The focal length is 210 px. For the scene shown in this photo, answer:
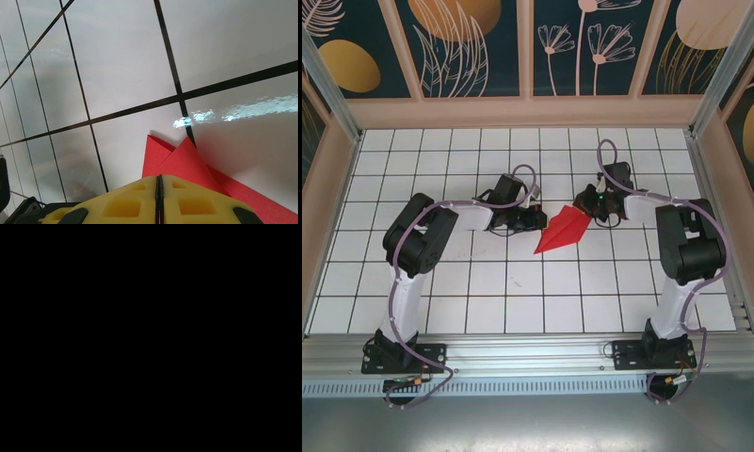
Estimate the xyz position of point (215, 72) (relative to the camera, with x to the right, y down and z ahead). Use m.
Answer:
(0.031, -0.019, 0.098)

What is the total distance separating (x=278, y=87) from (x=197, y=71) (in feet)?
0.121

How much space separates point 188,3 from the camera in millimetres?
101

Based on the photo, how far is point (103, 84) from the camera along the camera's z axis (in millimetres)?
161

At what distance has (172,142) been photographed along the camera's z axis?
12.4 cm

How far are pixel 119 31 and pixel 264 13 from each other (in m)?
0.089

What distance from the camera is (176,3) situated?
10.5 centimetres

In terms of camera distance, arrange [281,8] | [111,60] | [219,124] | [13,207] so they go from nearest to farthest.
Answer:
[281,8] → [219,124] → [111,60] → [13,207]

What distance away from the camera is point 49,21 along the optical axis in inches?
7.99

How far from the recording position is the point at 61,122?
22.4 cm

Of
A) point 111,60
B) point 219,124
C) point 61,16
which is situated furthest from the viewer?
point 61,16

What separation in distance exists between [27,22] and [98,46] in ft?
0.474

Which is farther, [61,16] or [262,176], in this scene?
[61,16]

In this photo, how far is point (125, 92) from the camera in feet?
0.476

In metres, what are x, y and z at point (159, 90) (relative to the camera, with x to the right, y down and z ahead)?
(0.006, -0.013, 0.123)

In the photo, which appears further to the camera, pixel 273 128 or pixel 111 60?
pixel 111 60

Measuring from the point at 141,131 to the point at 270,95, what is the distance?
0.266 feet

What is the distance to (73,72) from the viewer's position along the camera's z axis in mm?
189

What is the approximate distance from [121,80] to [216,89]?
0.070 metres

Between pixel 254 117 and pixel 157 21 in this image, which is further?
pixel 157 21

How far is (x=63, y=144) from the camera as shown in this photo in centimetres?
23.1

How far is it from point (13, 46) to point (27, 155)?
16.3 cm

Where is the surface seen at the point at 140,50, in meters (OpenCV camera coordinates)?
(-0.005, -0.037, 0.128)
